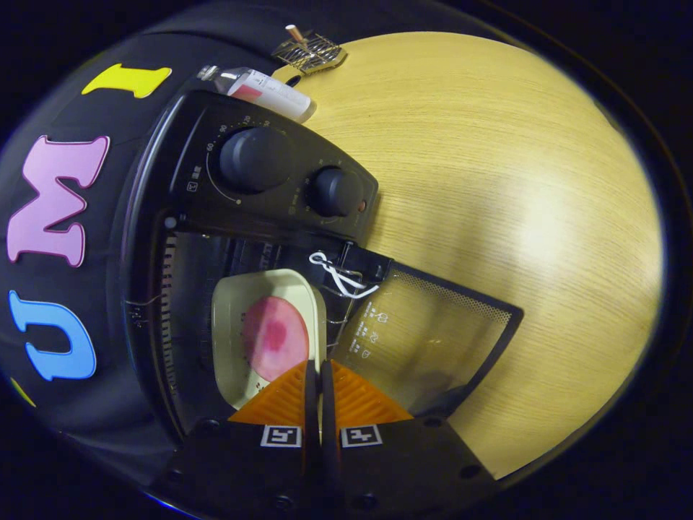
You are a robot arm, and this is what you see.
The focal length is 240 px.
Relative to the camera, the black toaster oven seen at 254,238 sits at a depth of 129 millimeters.
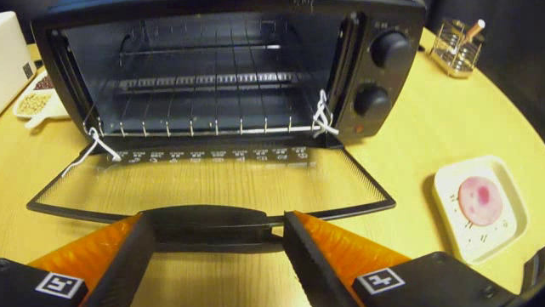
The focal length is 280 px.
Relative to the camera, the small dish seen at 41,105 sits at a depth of 292 millimeters.
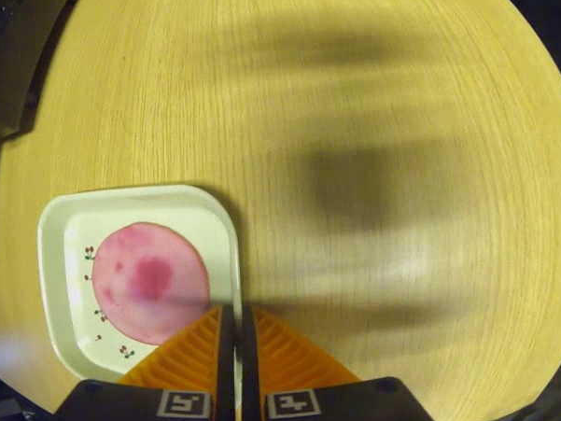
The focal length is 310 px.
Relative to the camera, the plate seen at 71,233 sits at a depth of 179 millimeters.
